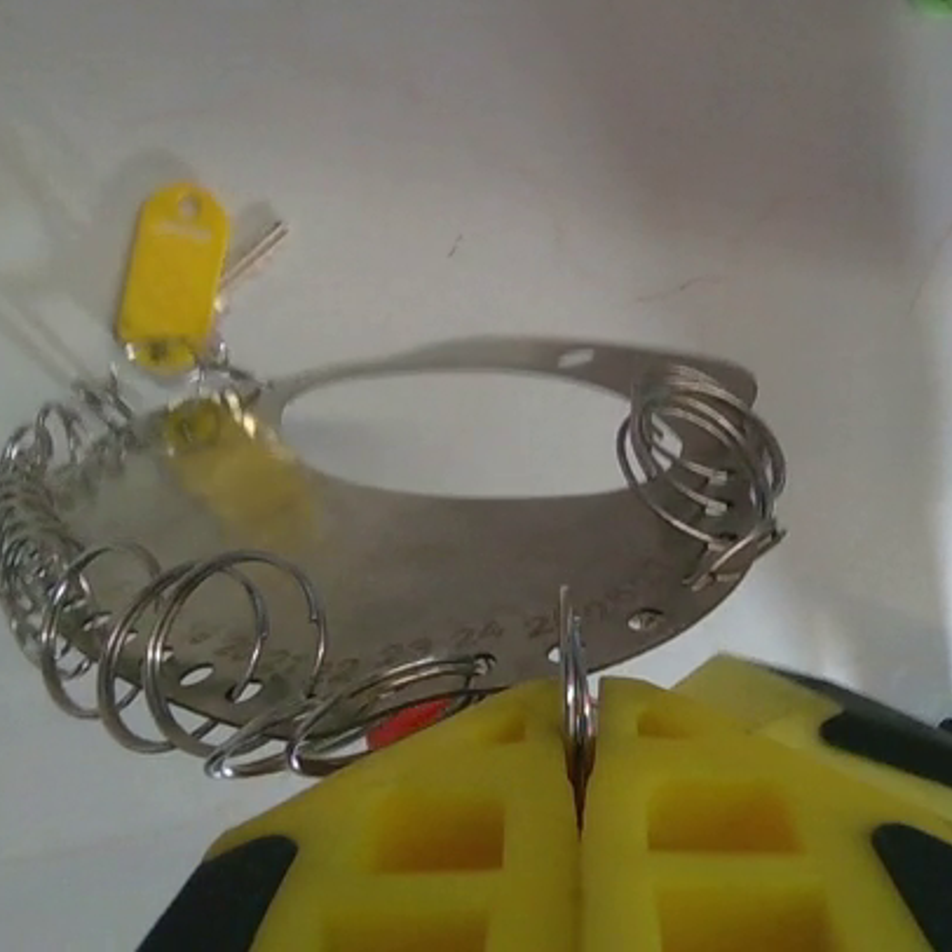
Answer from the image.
Q1. length the yellow key at pixel (170, 306) please
A1. About 5.0 cm, I think.

